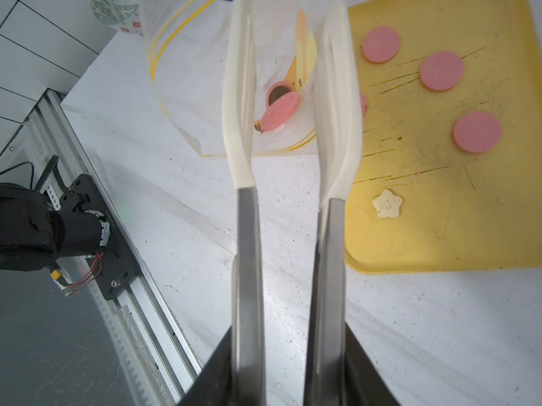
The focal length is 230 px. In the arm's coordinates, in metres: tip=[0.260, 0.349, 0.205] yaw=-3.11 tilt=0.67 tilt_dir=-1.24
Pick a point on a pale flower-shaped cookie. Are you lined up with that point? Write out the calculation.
Pale flower-shaped cookie: at (387, 203)
Spot straight below the gripper: (290, 333)
Error right in the picture ~ 0.071 m
Error up in the picture ~ 0.078 m
Picture right, in the arm's axes = (cos(yaw), sin(yaw)) = (cos(-3.11), sin(-3.11)) = (-1.000, -0.032)
Picture up, in the arm's axes = (-sin(yaw), cos(yaw)) = (0.032, -1.000)
Move = error right * picture right + error up * picture up = 0.071 * (-1.000, -0.032) + 0.078 * (0.032, -1.000) = (-0.069, -0.080) m
Target = tip + move = (0.260, 0.349) + (-0.069, -0.080) = (0.191, 0.269) m
Distance to move = sqrt((-0.069)**2 + (-0.080)**2) = 0.106 m
Lined up (within 0.02 m)? 0.106 >= 0.02, so no
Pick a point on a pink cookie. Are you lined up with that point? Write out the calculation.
Pink cookie: at (380, 47)
Spot straight below the gripper: (290, 333)
Error right in the picture ~ 0.073 m
Error up in the picture ~ 0.256 m
Picture right, in the arm's axes = (cos(yaw), sin(yaw)) = (cos(-3.11), sin(-3.11)) = (-1.000, -0.032)
Picture up, in the arm's axes = (-sin(yaw), cos(yaw)) = (0.032, -1.000)
Move = error right * picture right + error up * picture up = 0.073 * (-1.000, -0.032) + 0.256 * (0.032, -1.000) = (-0.065, -0.258) m
Target = tip + move = (0.260, 0.349) + (-0.065, -0.258) = (0.195, 0.091) m
Distance to move = sqrt((-0.065)**2 + (-0.258)**2) = 0.266 m
Lined up (within 0.02 m)? 0.266 >= 0.02, so no
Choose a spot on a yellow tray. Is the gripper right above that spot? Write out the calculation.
Yellow tray: at (488, 210)
Spot straight below the gripper: (290, 333)
Error right in the picture ~ 0.169 m
Error up in the picture ~ 0.069 m
Picture right, in the arm's axes = (cos(yaw), sin(yaw)) = (cos(-3.11), sin(-3.11)) = (-1.000, -0.032)
Picture up, in the arm's axes = (-sin(yaw), cos(yaw)) = (0.032, -1.000)
Move = error right * picture right + error up * picture up = 0.169 * (-1.000, -0.032) + 0.069 * (0.032, -1.000) = (-0.167, -0.074) m
Target = tip + move = (0.260, 0.349) + (-0.167, -0.074) = (0.093, 0.275) m
Distance to move = sqrt((-0.167)**2 + (-0.074)**2) = 0.183 m
Lined up (within 0.02 m)? 0.183 >= 0.02, so no
